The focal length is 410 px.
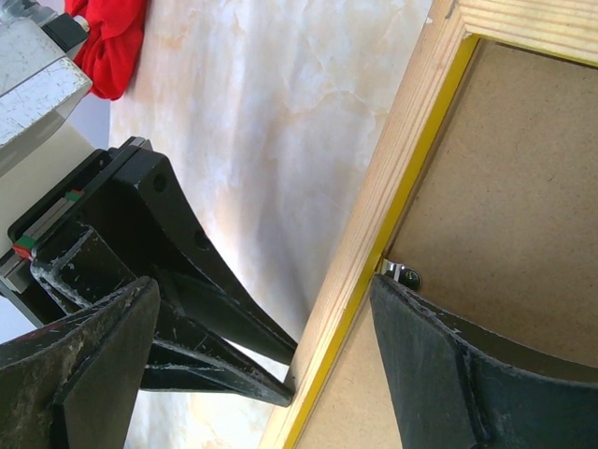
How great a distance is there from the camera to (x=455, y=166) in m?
0.129

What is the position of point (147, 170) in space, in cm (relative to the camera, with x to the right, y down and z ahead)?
(-5.8, -2.1, 15.2)

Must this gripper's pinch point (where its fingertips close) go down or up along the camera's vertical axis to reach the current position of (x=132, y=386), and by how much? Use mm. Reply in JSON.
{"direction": "down", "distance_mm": 26}

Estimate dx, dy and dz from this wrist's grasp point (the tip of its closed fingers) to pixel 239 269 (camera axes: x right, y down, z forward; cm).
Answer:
(-2.5, 0.7, 10.7)

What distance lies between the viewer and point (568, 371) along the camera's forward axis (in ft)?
0.222

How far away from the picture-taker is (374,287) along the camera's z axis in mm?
149

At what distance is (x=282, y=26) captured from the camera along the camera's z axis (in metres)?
0.205

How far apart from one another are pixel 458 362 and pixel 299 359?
0.348 feet

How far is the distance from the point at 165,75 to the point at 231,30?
0.117 m

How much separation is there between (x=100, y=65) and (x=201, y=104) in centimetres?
16.6

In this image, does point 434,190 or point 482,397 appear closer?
point 482,397

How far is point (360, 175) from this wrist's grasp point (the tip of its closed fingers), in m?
0.060

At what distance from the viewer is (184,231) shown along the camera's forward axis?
0.170 meters

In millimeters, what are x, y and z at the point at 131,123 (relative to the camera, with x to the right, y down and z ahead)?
(-181, -108, 425)

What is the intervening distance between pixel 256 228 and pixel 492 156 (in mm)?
143

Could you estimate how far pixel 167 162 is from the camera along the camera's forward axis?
160 mm

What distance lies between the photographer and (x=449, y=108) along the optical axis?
127 millimetres

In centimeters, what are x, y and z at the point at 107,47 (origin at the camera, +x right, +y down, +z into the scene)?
(-18.1, -16.7, 37.0)

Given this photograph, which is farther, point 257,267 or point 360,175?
point 257,267

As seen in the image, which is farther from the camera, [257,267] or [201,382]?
[257,267]

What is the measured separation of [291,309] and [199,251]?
0.065 metres

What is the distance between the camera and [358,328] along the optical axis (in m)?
0.162

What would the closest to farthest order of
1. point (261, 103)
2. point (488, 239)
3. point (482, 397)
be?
point (482, 397) → point (488, 239) → point (261, 103)

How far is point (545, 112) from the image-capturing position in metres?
0.110

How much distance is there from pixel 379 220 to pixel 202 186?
0.598 feet

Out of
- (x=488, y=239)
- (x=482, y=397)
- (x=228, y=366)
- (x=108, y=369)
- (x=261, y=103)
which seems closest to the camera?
(x=482, y=397)

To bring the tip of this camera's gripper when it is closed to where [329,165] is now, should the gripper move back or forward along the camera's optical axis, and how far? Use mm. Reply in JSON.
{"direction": "forward", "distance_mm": 35}
